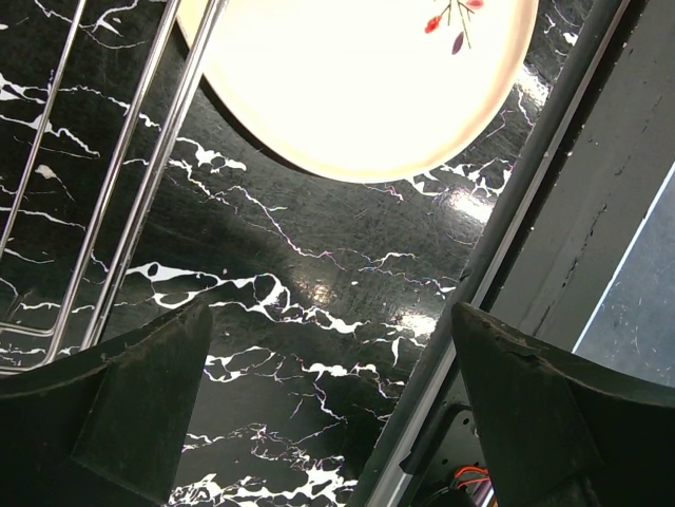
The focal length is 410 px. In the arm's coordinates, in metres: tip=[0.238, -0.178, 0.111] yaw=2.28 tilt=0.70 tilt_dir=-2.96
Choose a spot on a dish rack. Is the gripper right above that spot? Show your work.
Dish rack: pixel (191, 76)
Going straight down, the gripper lands at: (268, 245)
Offset right in the picture ~ -0.036 m
Offset up in the picture ~ 0.089 m
Picture right, in the arm's axes = (cos(yaw), sin(yaw)) = (cos(2.28), sin(2.28)) = (-0.651, 0.759)
Picture up, in the arm's axes = (-sin(yaw), cos(yaw)) = (-0.759, -0.651)
Move = offset right * picture right + offset up * picture up = -0.036 * (-0.651, 0.759) + 0.089 * (-0.759, -0.651) = (-0.044, -0.085) m
New position = tip + move = (0.238, -0.178) + (-0.044, -0.085) = (0.194, -0.263) m
Distance to move = sqrt((-0.044)**2 + (-0.085)**2) = 0.096 m
Lined up (within 0.02 m)? 0.096 >= 0.02, so no
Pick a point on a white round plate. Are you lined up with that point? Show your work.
White round plate: pixel (364, 90)
Going straight down, the gripper lands at: (268, 245)
Offset right in the picture ~ 0.054 m
Offset up in the picture ~ 0.087 m
Picture right, in the arm's axes = (cos(yaw), sin(yaw)) = (cos(2.28), sin(2.28)) = (-0.651, 0.759)
Picture up, in the arm's axes = (-sin(yaw), cos(yaw)) = (-0.759, -0.651)
Move = offset right * picture right + offset up * picture up = 0.054 * (-0.651, 0.759) + 0.087 * (-0.759, -0.651) = (-0.101, -0.016) m
New position = tip + move = (0.238, -0.178) + (-0.101, -0.016) = (0.137, -0.194) m
Distance to move = sqrt((-0.101)**2 + (-0.016)**2) = 0.102 m
Lined up (within 0.02 m)? 0.102 >= 0.02, so no
